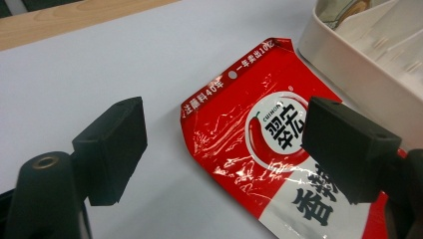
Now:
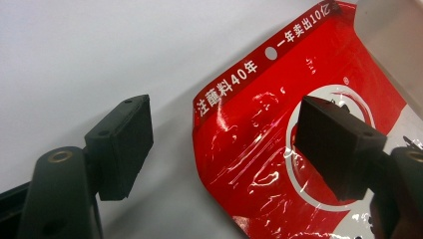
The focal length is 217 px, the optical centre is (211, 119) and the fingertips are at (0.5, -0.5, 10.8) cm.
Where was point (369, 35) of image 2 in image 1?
[312, 56]
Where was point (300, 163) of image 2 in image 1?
[256, 141]
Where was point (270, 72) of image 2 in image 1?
[233, 86]
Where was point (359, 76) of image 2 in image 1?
[300, 84]
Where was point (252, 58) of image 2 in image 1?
[220, 78]
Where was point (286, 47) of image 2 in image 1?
[243, 70]
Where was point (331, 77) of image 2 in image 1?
[278, 86]
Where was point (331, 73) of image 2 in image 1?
[278, 84]
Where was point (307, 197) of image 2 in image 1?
[261, 161]
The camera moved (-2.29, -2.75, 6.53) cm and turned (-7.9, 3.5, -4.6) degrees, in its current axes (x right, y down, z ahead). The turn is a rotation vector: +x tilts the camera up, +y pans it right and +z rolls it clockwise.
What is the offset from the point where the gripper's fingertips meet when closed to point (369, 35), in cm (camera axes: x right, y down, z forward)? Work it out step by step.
In image 1: (312, 56)
Lens distortion: small
Without the rotation = (312, 56) rotated by (7.9, -3.5, 4.6) degrees = (307, 32)
Parallax in x = 307 - 369 = -62 px
Pixels from centre = 307 - 211 = 96 px
Depth = (focal length × move right - pixels from centre × move ahead) / parallax = (217 × (-2.29) - 96 × 6.53) / (-62) = (-496.93 - 626.88) / (-62) = -1123.81 / (-62) = 18.1 cm
Right of the camera ≈ 13.3 cm
Down from the camera ≈ -7.1 cm
Offset = (right, down, depth) - fingertips = (13.3, -7.1, 18.1) - (0.5, -0.5, 10.8) = (12.8, -6.6, 7.3) cm
Between the fingers? no
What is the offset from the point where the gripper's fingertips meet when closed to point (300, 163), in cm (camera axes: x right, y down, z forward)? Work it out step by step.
In image 1: (256, 141)
Lens distortion: small
Without the rotation = (256, 141) rotated by (7.9, -3.5, 4.6) degrees = (241, 114)
Parallax in x = 241 - 300 = -59 px
Pixels from centre = 241 - 211 = 30 px
Depth = (focal length × move right - pixels from centre × move ahead) / parallax = (217 × (-2.29) - 30 × 6.53) / (-59) = (-496.93 - 195.9) / (-59) = -692.83 / (-59) = 11.7 cm
Right of the camera = (x - centre x) × depth / focal length = (300 - 211) × 11.7 / 217 = 4.8 cm
Down from the camera = (y - centre y) × depth / focal length = (163 - 119) × 11.7 / 217 = 2.4 cm
Offset = (right, down, depth) - fingertips = (4.8, 2.4, 11.7) - (0.5, -0.5, 10.8) = (4.3, 2.9, 0.9) cm
Between the fingers? no
